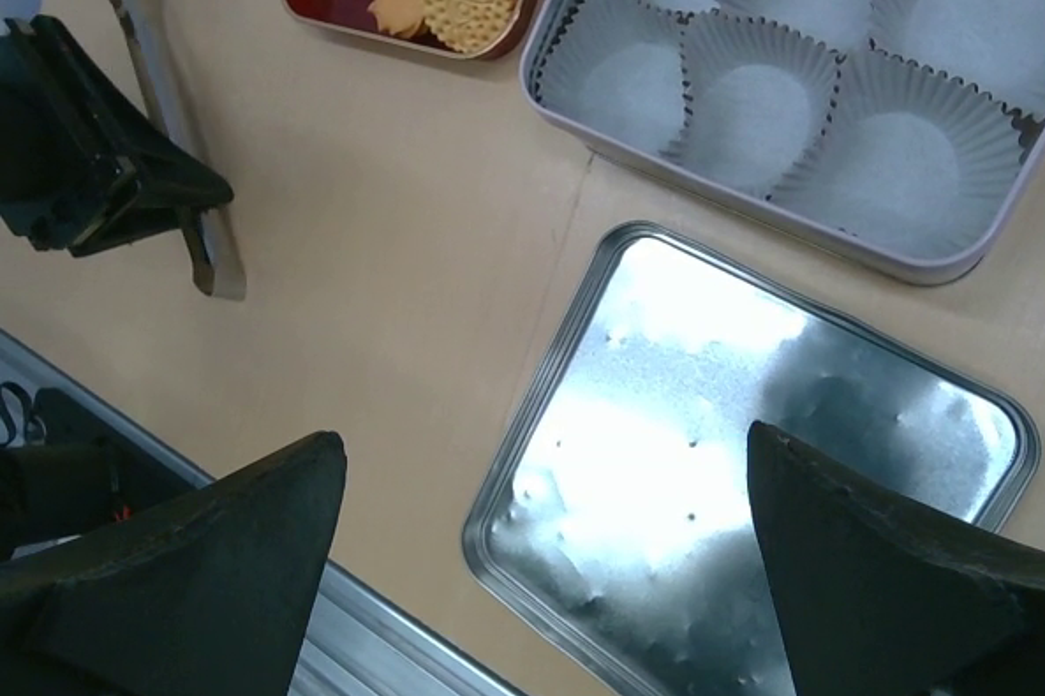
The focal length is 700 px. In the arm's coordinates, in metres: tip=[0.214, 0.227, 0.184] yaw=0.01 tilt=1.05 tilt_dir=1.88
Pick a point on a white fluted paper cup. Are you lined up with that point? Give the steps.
White fluted paper cup: at (1000, 6)
Spot straight below the gripper: (732, 434)
Offset right in the image ≈ 0.106 m
Offset up in the image ≈ 0.150 m
Image right, in the arm's axes = (cos(yaw), sin(yaw)) = (cos(0.01), sin(0.01)) = (1.000, 0.010)
Image up, in the arm's axes = (-sin(yaw), cos(yaw)) = (-0.010, 1.000)
Move = offset right × image right + offset up × image up = 0.106 × (1.000, 0.010) + 0.150 × (-0.010, 1.000) = (0.104, 0.151) m
Target = tip + move = (0.214, 0.227) + (0.104, 0.151) = (0.318, 0.378) m
Length of the move = √(0.104² + 0.151²) = 0.183 m
Lined up (within 0.02 m)? 0.183 ≥ 0.02, so no
